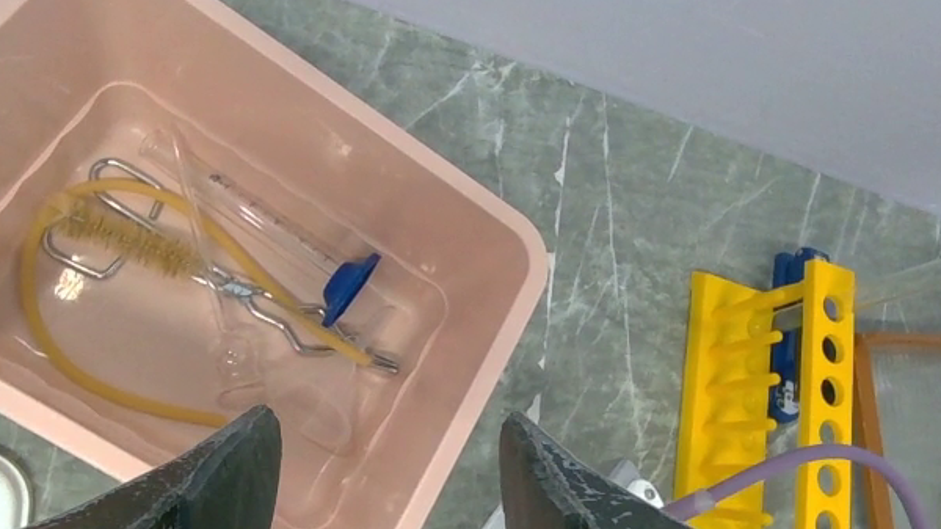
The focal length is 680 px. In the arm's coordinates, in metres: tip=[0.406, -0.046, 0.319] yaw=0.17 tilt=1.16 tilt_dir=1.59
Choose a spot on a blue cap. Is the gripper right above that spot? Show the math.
Blue cap: pixel (342, 288)
Spot straight below the gripper: (253, 474)
Gap right in the image ≈ 0.044 m
Gap up in the image ≈ 0.116 m
Image right, in the arm's axes = (cos(yaw), sin(yaw)) = (cos(0.17), sin(0.17)) = (0.986, 0.169)
Image up, in the arm's axes = (-sin(yaw), cos(yaw)) = (-0.169, 0.986)
Move = gap right × image right + gap up × image up = 0.044 × (0.986, 0.169) + 0.116 × (-0.169, 0.986) = (0.024, 0.122) m
Target = tip + move = (0.406, -0.046) + (0.024, 0.122) = (0.430, 0.076) m
Length of the move = √(0.024² + 0.122²) = 0.124 m
Lined up (within 0.02 m)? 0.124 ≥ 0.02, so no
